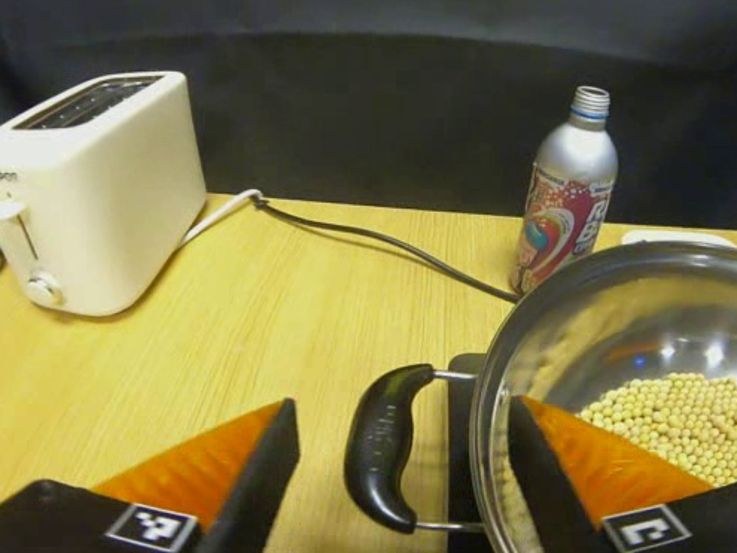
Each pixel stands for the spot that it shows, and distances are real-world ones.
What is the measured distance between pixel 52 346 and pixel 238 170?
1.173 feet

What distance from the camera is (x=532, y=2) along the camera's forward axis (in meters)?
0.417

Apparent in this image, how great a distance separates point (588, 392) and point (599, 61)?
1.468ft

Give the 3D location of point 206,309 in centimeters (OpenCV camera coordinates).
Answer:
(-12.4, 3.1, 35.1)

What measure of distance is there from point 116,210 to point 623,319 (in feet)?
1.094

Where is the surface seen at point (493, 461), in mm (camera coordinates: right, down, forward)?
(36, 64, 131)

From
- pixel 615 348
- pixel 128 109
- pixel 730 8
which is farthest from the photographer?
pixel 730 8

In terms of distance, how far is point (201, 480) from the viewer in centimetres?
10.6

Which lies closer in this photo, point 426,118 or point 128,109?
point 128,109

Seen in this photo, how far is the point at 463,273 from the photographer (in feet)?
1.245

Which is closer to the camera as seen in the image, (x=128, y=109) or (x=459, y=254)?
(x=128, y=109)

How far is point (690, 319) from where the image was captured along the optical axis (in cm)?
22.4

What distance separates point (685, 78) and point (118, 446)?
2.265ft

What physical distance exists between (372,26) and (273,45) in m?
0.116

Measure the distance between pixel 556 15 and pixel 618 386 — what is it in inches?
17.73

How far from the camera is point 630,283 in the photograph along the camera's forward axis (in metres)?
0.211

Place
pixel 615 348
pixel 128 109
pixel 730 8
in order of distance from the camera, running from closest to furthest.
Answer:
1. pixel 615 348
2. pixel 128 109
3. pixel 730 8

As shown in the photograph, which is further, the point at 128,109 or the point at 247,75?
the point at 247,75

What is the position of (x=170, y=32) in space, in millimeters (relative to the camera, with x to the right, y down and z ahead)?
(-242, -310, 453)

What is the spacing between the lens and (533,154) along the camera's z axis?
1.754 ft

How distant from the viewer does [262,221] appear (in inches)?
17.72

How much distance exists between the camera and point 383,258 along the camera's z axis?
405 mm

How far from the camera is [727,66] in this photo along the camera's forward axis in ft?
1.354
